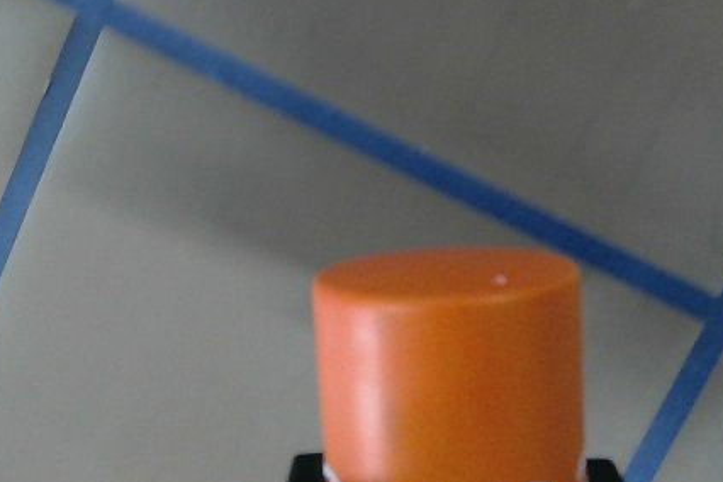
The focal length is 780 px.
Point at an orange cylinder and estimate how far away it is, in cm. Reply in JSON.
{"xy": [450, 345], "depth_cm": 12.5}
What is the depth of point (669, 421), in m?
0.272
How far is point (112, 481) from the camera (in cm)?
28.6
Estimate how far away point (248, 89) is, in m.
0.267
